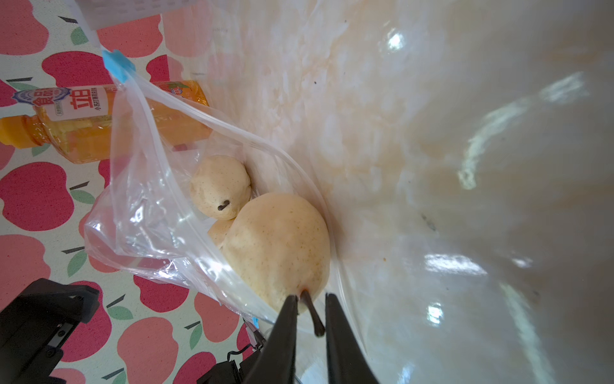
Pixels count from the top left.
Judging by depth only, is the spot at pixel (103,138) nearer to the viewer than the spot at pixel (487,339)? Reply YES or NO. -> NO
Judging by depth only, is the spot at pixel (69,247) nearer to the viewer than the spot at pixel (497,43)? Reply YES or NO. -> NO
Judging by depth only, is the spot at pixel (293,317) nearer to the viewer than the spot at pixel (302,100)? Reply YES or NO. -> YES
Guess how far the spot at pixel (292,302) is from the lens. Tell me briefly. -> Roughly 90 millimeters from the viewpoint.
